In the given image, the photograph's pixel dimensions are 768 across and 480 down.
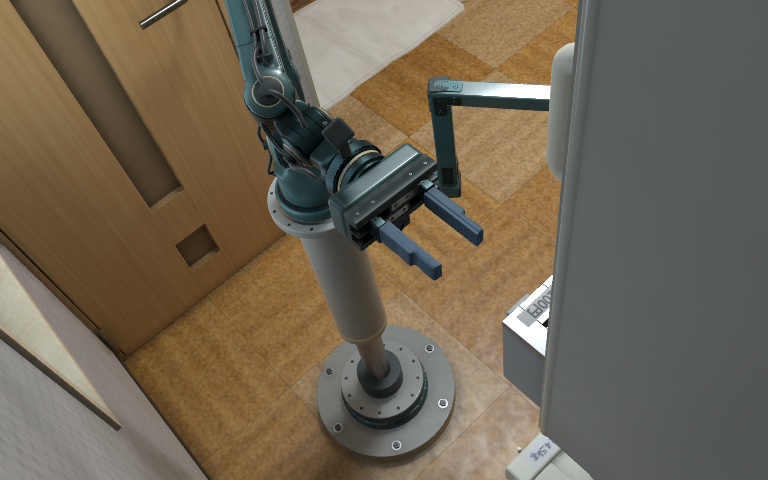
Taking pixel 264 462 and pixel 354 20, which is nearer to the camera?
pixel 264 462

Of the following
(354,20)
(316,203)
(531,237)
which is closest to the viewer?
(316,203)

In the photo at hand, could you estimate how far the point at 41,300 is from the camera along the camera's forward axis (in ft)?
5.140

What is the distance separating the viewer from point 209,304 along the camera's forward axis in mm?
2279

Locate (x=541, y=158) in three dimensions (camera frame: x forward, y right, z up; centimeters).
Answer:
(242.0, 52.0, 26.9)

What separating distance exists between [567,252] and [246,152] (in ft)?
5.640

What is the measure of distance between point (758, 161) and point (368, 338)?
4.570 feet

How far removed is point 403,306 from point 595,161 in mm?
1849

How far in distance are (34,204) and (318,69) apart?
1.378 m

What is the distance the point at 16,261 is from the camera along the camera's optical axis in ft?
5.537

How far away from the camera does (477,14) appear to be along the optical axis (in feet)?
9.400

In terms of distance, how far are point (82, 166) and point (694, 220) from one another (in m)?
1.632

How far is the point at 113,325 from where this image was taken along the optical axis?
2.088 metres

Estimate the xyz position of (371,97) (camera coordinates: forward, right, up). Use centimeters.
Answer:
(269.0, -4.6, 52.3)

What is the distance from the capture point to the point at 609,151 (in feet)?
1.093

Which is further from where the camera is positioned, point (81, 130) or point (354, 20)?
point (354, 20)

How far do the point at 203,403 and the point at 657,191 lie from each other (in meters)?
1.941

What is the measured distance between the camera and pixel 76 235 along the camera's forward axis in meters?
1.813

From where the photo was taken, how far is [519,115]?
2.540 metres

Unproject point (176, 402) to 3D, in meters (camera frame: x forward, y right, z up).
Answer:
(2.106, -0.596, -0.467)

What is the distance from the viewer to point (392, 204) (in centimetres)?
73.3

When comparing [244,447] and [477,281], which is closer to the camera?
[244,447]

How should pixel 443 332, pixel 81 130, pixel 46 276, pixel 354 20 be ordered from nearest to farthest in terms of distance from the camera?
pixel 81 130 → pixel 46 276 → pixel 443 332 → pixel 354 20
